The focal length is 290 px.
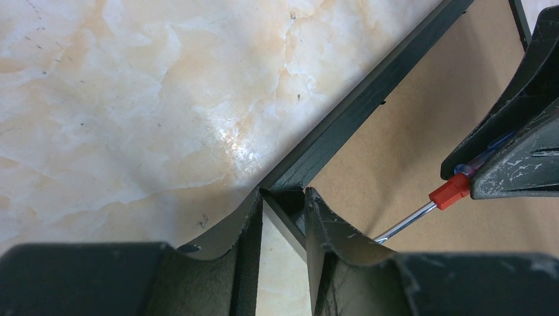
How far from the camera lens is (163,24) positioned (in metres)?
0.130

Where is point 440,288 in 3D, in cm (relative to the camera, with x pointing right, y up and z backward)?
(1.7, -1.4, -3.1)

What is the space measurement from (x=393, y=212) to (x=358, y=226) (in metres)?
0.034

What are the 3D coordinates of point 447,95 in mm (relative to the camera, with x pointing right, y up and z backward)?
(139, 53, -240)

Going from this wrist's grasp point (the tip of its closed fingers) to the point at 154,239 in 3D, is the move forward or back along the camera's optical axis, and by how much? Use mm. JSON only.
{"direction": "back", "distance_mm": 22}

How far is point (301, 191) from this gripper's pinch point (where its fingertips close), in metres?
0.014

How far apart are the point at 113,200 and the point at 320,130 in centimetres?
11.2

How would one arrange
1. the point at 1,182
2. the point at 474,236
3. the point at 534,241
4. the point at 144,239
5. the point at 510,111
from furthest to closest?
1. the point at 534,241
2. the point at 474,236
3. the point at 510,111
4. the point at 144,239
5. the point at 1,182

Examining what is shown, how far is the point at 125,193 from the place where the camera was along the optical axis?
0.122m

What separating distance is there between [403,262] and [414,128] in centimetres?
20.4

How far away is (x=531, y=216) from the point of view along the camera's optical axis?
0.316 metres

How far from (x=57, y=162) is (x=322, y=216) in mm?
104

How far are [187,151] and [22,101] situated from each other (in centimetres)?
6.3

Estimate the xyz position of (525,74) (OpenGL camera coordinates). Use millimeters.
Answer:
(152, 53, -178)

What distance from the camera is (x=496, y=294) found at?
0.101 feet

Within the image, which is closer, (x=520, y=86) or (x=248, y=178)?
(x=248, y=178)

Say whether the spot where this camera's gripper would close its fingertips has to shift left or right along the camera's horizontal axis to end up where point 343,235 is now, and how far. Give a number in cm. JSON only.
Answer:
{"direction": "right", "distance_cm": 1.8}

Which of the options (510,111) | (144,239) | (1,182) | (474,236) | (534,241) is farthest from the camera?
(534,241)

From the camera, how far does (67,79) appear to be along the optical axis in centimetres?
11.2

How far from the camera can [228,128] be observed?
0.478ft

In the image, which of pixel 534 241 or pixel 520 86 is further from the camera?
pixel 534 241

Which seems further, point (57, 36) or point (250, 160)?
point (250, 160)

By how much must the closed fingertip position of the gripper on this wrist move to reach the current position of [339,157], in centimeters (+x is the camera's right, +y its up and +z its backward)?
(3.4, 2.0, -2.9)

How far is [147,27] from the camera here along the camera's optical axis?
127mm

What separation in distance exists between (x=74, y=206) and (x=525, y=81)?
0.252m

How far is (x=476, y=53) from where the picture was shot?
26.7 centimetres

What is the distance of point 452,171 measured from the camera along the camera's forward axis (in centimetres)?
18.1
